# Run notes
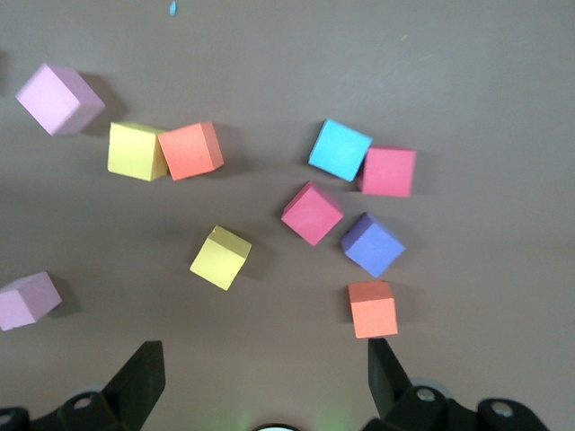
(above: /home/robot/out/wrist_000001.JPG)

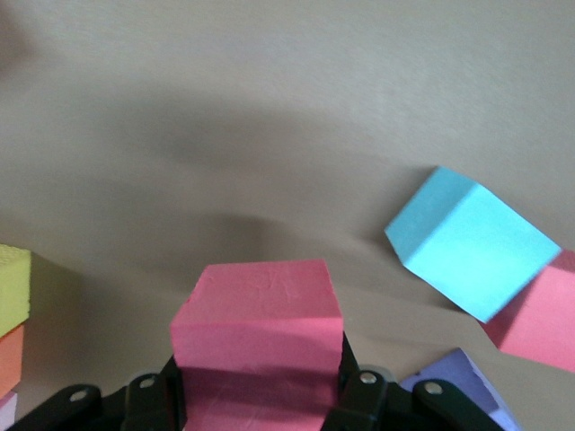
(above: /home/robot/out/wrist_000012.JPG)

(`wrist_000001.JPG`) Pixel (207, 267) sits forty-nine centimetres from the camera.
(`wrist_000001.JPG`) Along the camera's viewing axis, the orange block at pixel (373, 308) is forty-nine centimetres out.
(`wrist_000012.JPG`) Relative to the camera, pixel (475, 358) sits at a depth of twenty-seven centimetres.
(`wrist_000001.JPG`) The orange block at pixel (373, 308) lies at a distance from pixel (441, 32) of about thirty-eight centimetres.
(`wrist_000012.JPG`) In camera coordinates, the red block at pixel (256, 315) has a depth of twelve centimetres.
